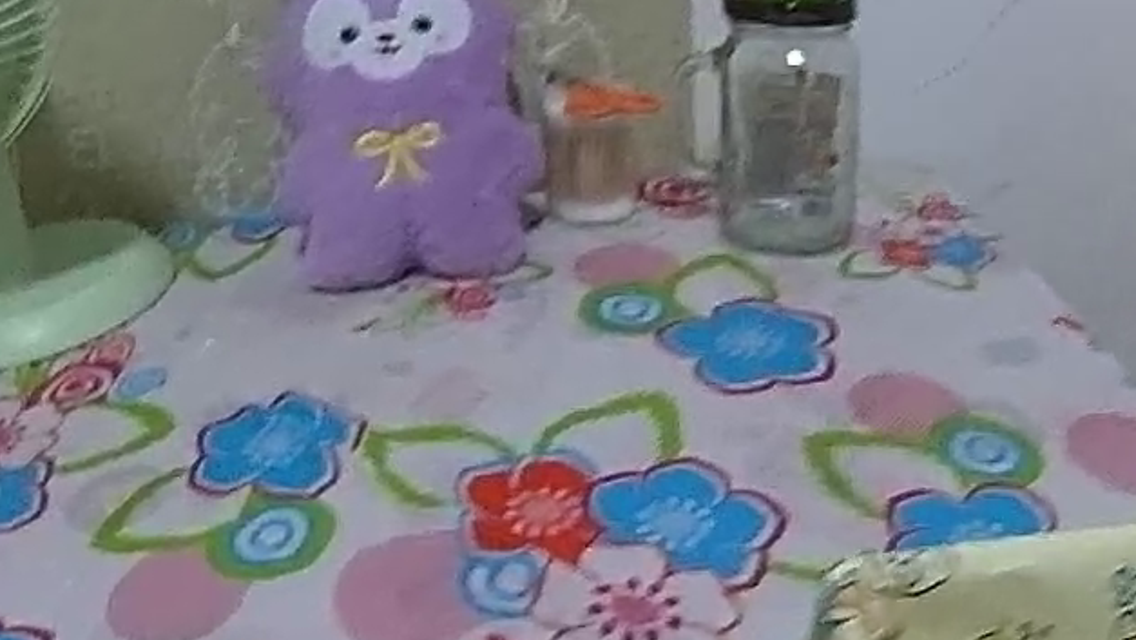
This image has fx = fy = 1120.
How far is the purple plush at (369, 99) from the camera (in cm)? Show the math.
Real size ≈ 13.0 cm
Endpoints: (276, 108), (510, 87)
Size in pixels = √((510 − 276)² + (108 − 87)²) = 235 px
Depth = focal length × real size ÷ size in pixels = 1120 × 13.0 ÷ 235 = 62.0 cm
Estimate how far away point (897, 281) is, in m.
0.55
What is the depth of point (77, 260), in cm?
62.9
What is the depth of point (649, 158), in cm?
69.2
